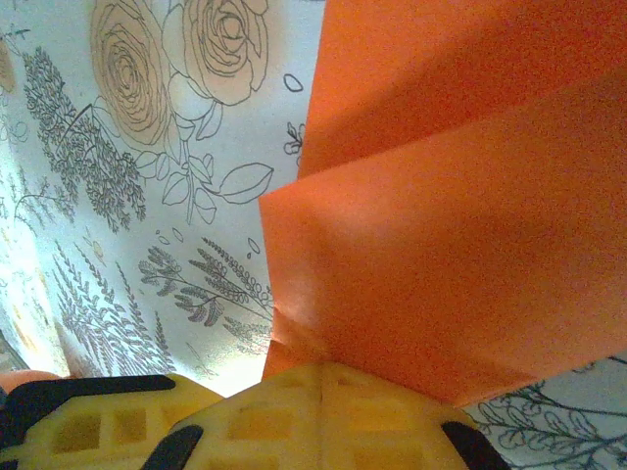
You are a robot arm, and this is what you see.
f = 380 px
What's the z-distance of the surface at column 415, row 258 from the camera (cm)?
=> 6.4 cm
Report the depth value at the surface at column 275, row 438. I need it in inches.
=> 2.4 in
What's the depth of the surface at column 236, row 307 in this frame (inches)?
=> 4.3 in
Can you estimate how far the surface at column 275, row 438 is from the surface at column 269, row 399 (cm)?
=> 1.2 cm
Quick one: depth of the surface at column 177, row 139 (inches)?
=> 3.9 in
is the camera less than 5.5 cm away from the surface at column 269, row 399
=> no
